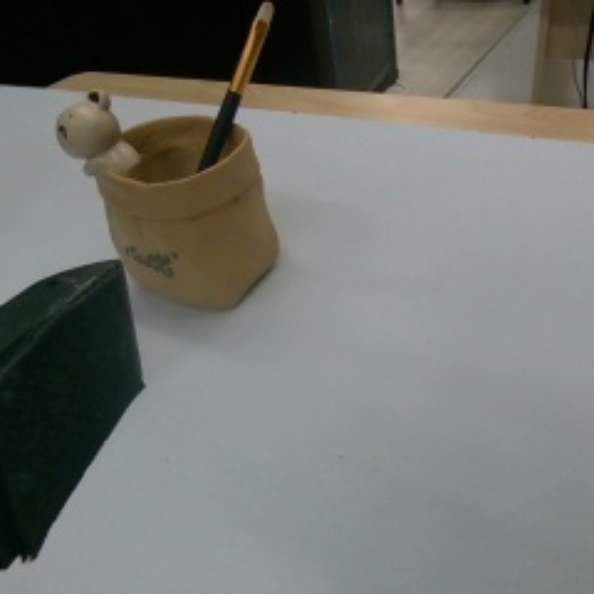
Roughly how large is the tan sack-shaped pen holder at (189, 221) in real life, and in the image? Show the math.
True size ≈ 10.1 cm
Opposite edges: (164, 120), (212, 307)
Size in pixels = √((212 − 164)² + (307 − 120)²) = 193 px
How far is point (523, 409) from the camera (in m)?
0.21
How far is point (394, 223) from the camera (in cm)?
32.1
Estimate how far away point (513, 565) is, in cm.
17.0
